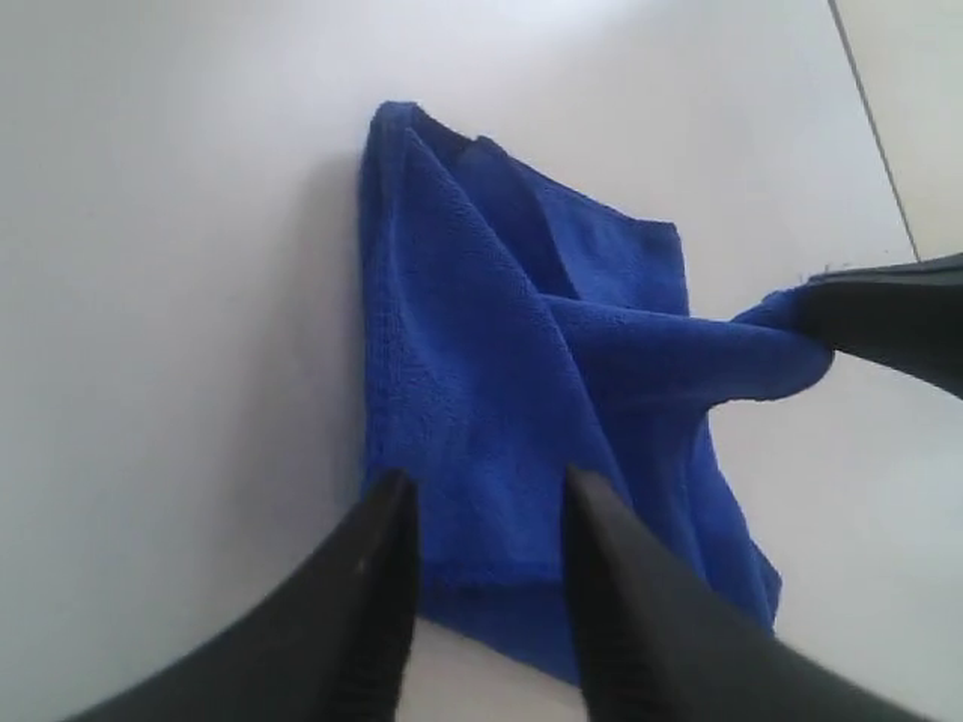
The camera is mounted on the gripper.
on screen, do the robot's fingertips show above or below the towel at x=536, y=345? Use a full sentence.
In the 2D image, the robot's fingertips are below the towel at x=536, y=345.

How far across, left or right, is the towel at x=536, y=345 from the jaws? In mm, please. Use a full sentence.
For the fingers to line up with the towel, the hand should shift 15 mm right.

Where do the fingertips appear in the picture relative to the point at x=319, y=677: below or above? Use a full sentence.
In the picture, the fingertips are above the point at x=319, y=677.

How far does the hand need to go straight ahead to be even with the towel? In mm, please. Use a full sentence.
The remaining forward travel before the fingers are even with the towel is 96 mm.

